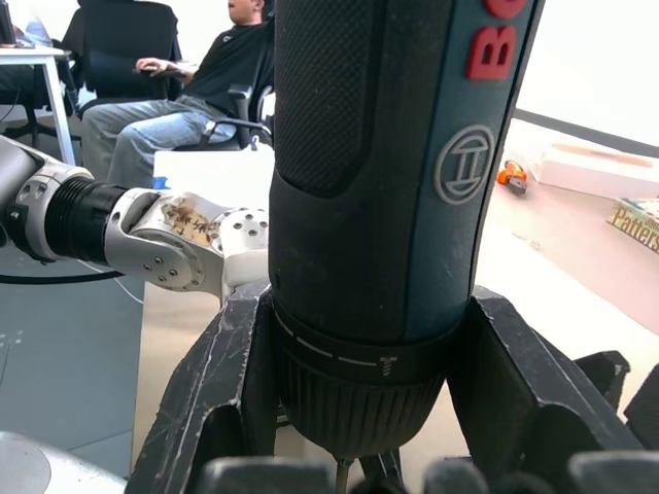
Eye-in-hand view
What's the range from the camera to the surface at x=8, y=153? It's about 257 mm away.
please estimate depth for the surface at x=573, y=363 The camera is 63 mm from the surface at x=573, y=363.
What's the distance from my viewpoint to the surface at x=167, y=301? Looks like 306 mm.
